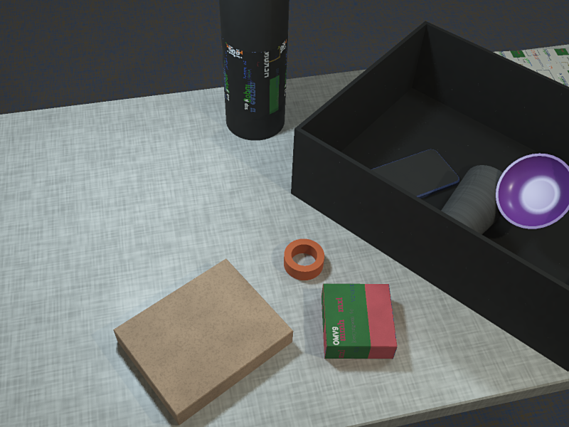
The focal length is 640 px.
<question>Roughly how far is the bowl located at 534,191 from the spot at pixel 319,159 in the actual scene? [centimeters]</question>
<answer>approx 26.4 centimetres</answer>
<question>Roughly how far is the spot at pixel 543,239 from the box located at 203,339 in the actual scene? [centimeters]</question>
<answer>approx 45.4 centimetres</answer>
<question>Roughly how far is the spot at pixel 131,6 from the spot at pixel 376,334 in the actual scene? [centimeters]</question>
<answer>approx 237.7 centimetres</answer>
<question>Roughly how far is the spot at pixel 454,12 from the spot at pixel 367,63 in the actual scene? [centimeters]</question>
<answer>approx 54.4 centimetres</answer>
<question>Estimate depth: the bowl located at 534,191. [centimeters]</question>
<answer>Close to 78.0 centimetres.</answer>
